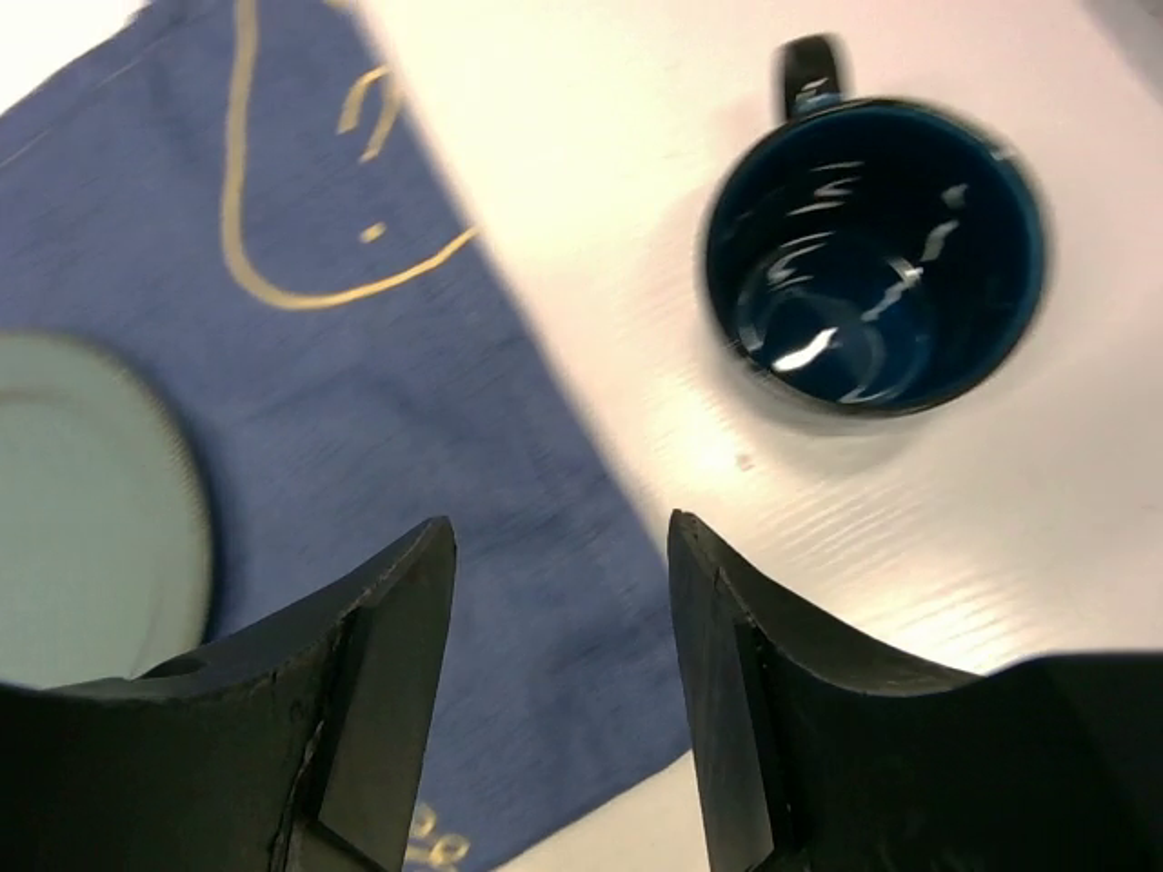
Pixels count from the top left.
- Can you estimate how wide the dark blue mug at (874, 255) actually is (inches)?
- approx. 3.5 in
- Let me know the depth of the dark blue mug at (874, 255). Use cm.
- approx. 25.6 cm
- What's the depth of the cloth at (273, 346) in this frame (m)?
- approx. 0.313 m
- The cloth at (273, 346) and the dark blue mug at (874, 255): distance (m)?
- approx. 0.248 m
